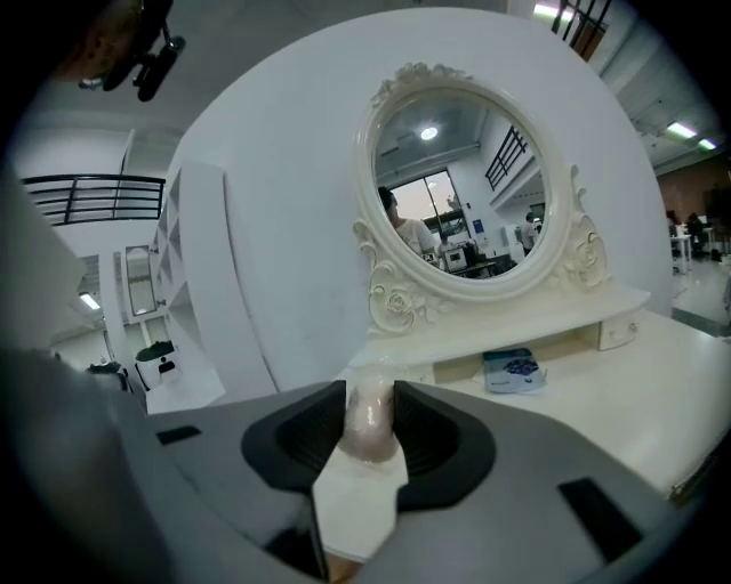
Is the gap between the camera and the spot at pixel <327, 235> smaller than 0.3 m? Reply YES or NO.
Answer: NO
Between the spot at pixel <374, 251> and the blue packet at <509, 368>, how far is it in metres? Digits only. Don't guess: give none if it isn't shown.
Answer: 0.41
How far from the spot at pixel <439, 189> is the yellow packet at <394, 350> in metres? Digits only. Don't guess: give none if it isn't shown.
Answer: none
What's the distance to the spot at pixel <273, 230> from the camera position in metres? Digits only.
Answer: 0.60
